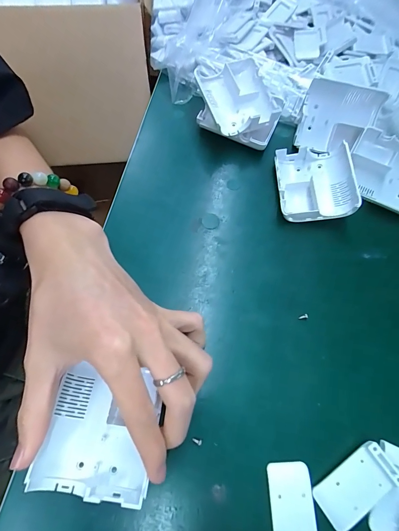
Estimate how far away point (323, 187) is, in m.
0.277
